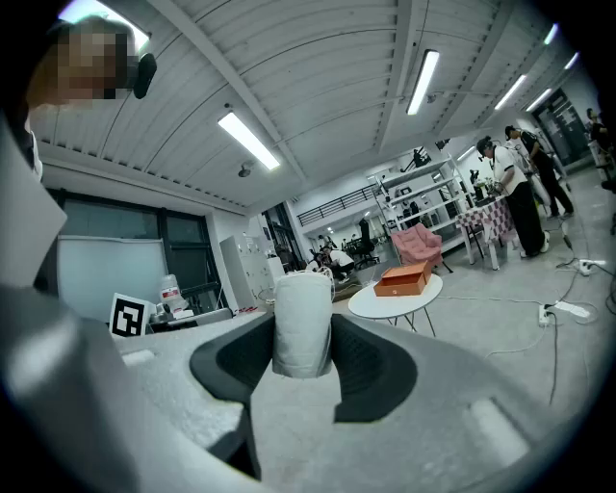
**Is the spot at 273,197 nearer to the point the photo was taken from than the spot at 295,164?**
No.

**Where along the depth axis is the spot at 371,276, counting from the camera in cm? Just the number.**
308

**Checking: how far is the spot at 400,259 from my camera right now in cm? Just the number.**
290

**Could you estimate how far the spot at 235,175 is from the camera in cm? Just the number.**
254

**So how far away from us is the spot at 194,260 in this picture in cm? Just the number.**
257

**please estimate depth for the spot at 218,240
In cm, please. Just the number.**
277

